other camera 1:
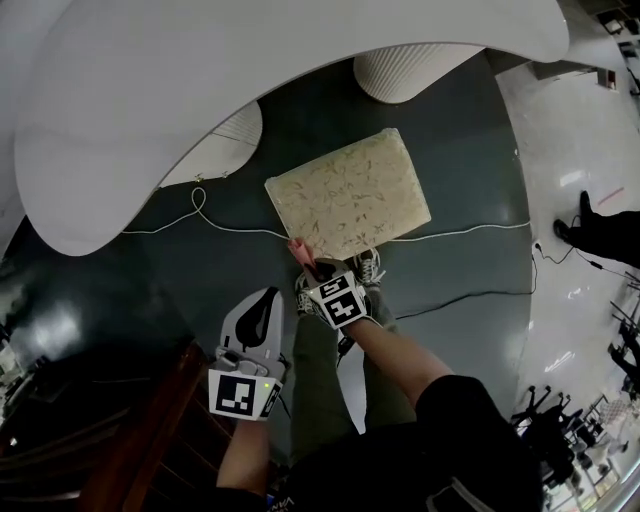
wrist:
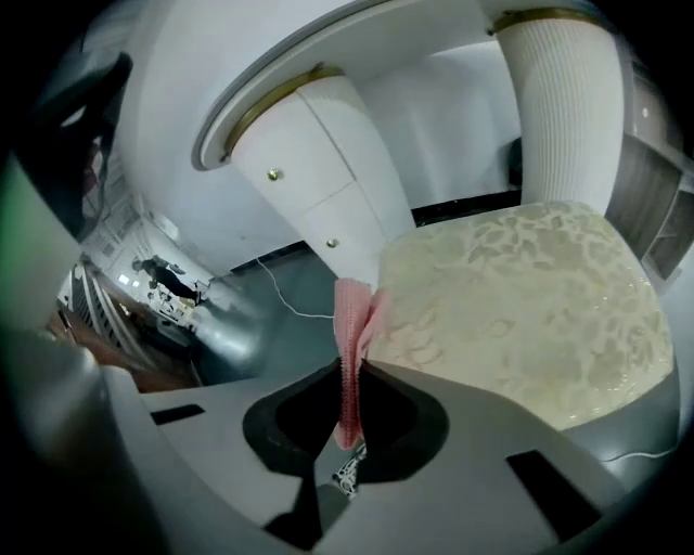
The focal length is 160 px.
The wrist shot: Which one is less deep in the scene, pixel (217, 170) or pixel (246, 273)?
Pixel (217, 170).
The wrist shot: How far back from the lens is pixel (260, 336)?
~100.1cm.
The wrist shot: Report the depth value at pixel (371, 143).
~32.7cm.
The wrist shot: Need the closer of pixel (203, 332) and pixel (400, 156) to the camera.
Pixel (400, 156).
